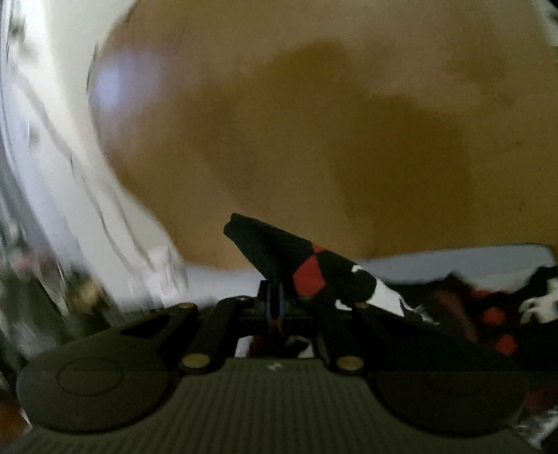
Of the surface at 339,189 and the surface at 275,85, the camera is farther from the surface at 339,189.
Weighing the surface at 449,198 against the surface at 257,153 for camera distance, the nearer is the surface at 449,198.
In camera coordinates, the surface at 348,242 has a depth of 352 millimeters.
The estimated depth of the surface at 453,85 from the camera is 190 millimeters.
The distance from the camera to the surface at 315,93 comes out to 255 millimeters.
